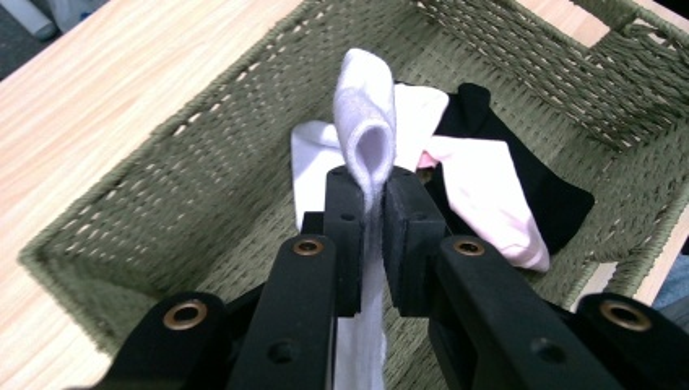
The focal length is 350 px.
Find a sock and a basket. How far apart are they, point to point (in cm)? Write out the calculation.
Sock: pixel (486, 200), depth ≈ 28.9 cm
Basket: pixel (181, 225), depth ≈ 29.3 cm
Difference across the image ≈ 25.3 cm
Depth difference = 29.3 - 28.9 = 0.4 cm
Distance = sqrt(difference across the image^2 + depth difference^2) = sqrt(25.3^2 + 0.4^2) = 25.3 cm
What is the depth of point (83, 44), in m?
0.370
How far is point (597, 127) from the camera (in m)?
0.331
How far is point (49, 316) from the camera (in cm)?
28.9
